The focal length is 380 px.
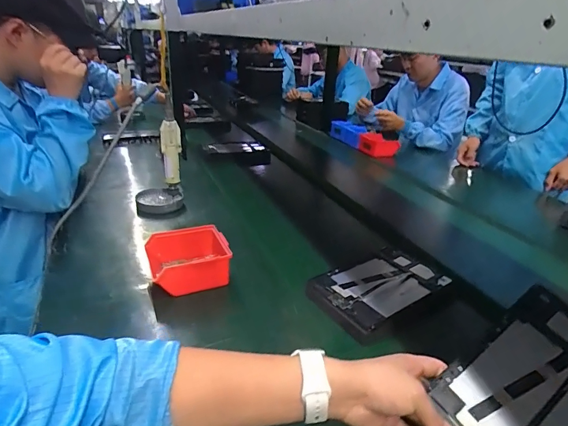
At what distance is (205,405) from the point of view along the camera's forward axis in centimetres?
33.6

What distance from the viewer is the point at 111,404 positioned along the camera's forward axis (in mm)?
307

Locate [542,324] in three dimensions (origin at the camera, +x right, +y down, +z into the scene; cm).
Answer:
(31.2, 13.4, 45.1)

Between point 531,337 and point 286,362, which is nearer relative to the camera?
point 286,362

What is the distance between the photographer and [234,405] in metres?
0.347

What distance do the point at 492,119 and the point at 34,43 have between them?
4.718ft

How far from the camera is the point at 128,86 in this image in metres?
1.726

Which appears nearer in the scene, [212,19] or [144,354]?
[144,354]

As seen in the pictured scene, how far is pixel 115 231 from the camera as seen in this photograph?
0.803m

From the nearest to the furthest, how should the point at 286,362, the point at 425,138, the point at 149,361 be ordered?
1. the point at 149,361
2. the point at 286,362
3. the point at 425,138

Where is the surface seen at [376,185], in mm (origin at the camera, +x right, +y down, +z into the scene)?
(432, -131, 1761)

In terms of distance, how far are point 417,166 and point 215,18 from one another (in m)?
1.130

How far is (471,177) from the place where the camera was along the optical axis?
146.5cm

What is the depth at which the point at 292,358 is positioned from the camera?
0.387m

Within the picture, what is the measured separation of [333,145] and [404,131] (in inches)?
12.93

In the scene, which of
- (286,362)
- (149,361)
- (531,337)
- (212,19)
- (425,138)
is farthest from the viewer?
(425,138)

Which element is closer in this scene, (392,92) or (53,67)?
(53,67)

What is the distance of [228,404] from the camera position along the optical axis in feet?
1.132

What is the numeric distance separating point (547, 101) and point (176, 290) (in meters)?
1.311

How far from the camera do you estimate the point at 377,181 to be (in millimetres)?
1740

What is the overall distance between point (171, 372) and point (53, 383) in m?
0.093

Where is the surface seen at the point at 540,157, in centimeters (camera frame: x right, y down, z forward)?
(86.2, -18.7, 126.0)

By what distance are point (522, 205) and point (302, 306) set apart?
110.6 centimetres
